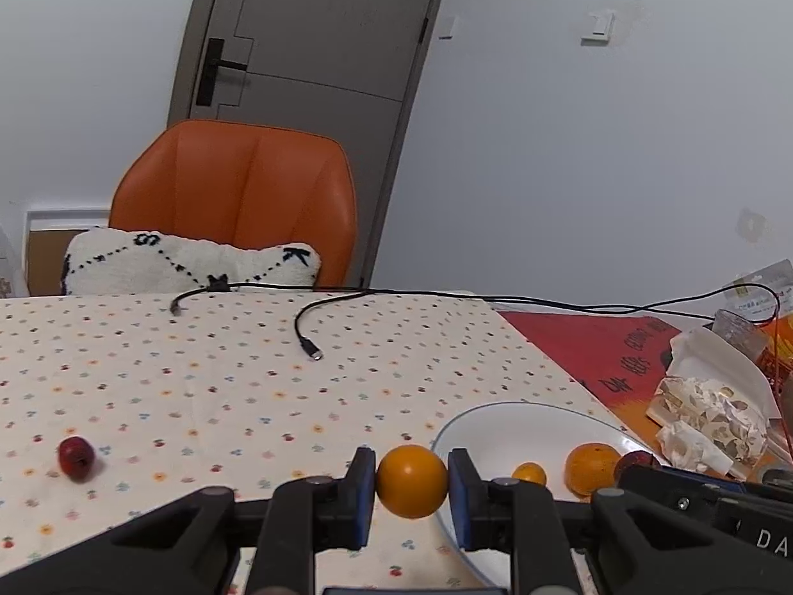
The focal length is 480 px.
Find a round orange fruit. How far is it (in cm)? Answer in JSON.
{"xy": [411, 487], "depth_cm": 13.4}
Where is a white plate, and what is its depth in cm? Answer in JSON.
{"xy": [522, 416], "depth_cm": 34.9}
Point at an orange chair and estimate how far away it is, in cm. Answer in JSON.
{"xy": [240, 195], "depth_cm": 84.3}
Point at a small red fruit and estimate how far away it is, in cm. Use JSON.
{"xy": [77, 459], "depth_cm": 21.8}
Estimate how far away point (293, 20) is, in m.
1.306
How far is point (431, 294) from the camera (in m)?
0.623
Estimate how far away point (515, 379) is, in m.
0.474
